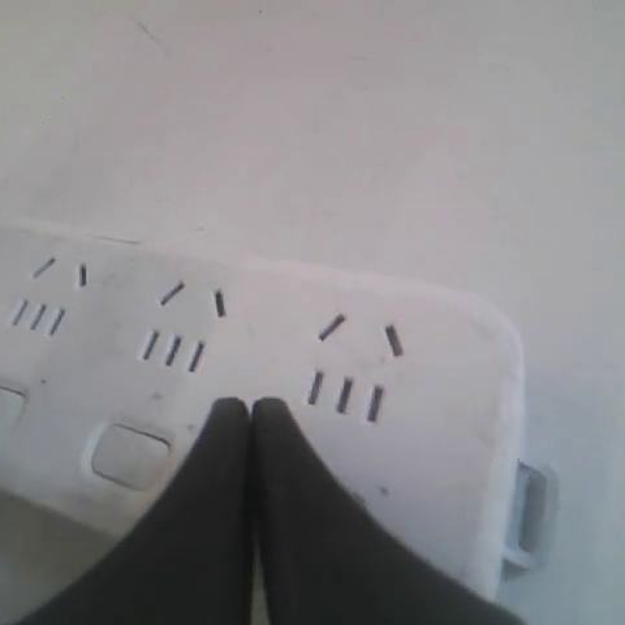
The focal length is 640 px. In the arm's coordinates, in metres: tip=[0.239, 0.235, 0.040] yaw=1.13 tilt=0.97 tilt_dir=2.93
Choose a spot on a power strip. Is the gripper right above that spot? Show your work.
Power strip: at (214, 340)
Going straight down, the gripper lands at: (286, 511)
Gap right in the picture ≈ -0.004 m
Gap up in the picture ≈ 0.023 m
Picture right, in the arm's axes = (cos(yaw), sin(yaw)) = (cos(1.13), sin(1.13)) = (0.427, 0.904)
Picture up, in the arm's axes = (-sin(yaw), cos(yaw)) = (-0.904, 0.427)
Move = gap right × picture right + gap up × picture up = -0.004 × (0.427, 0.904) + 0.023 × (-0.904, 0.427) = (-0.023, 0.006) m
New position = tip + move = (0.239, 0.235) + (-0.023, 0.006) = (0.216, 0.241) m
Distance to move = √((-0.023)² + 0.006²) = 0.024 m
Lined up (within 0.02 m)? 0.024 ≥ 0.02, so no
